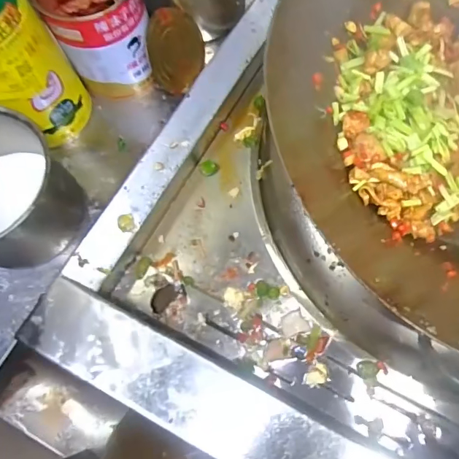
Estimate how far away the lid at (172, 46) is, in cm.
47.3
